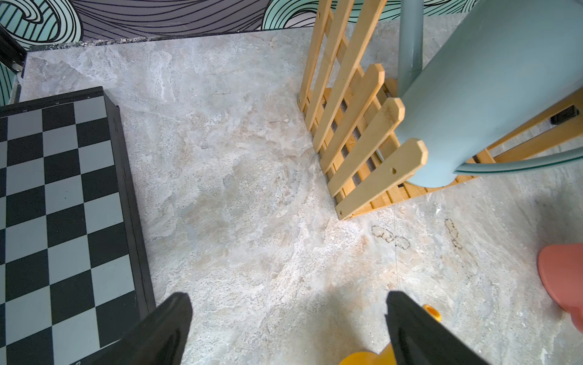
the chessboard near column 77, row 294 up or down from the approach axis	down
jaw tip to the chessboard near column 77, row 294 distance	23.8 centimeters
